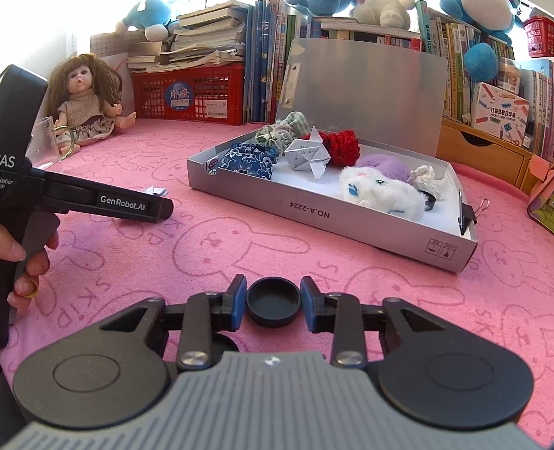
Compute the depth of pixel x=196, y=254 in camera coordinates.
That's 20.1 cm.

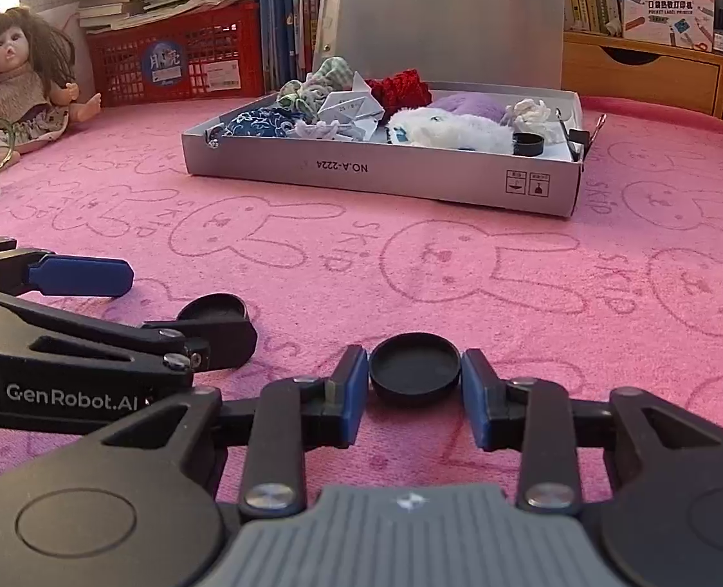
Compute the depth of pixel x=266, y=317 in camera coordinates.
That's 20.8 cm.

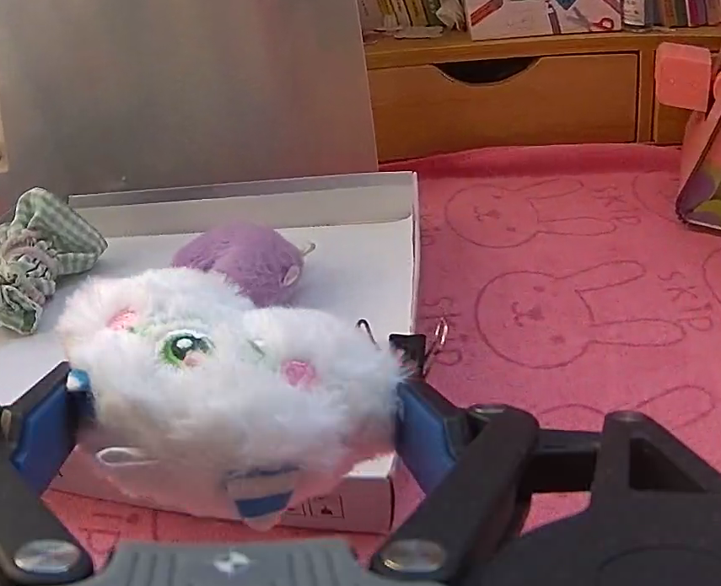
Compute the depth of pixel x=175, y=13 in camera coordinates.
That's 38.6 cm.

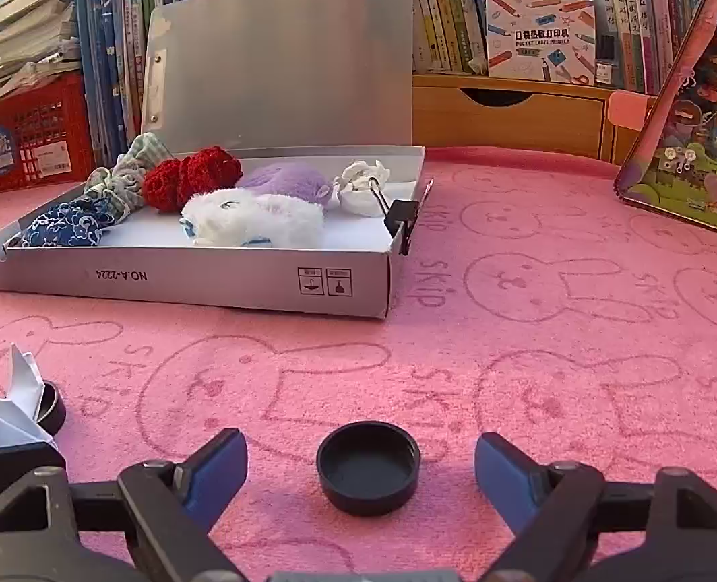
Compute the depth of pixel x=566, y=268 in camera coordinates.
That's 28.5 cm.

